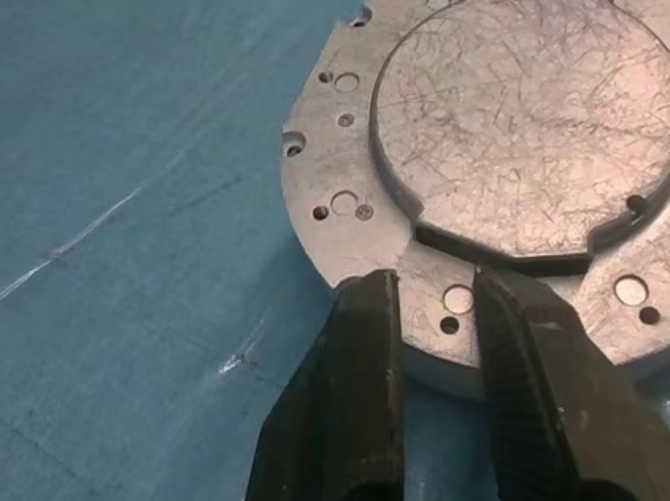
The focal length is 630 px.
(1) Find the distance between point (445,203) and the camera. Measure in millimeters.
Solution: 106 mm
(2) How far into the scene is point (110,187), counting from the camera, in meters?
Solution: 0.175 m
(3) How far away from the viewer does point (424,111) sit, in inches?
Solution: 4.6 in
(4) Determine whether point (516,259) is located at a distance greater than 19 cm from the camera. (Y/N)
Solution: N
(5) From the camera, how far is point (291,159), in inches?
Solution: 4.9 in
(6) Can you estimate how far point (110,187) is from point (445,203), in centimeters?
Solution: 10.6 cm
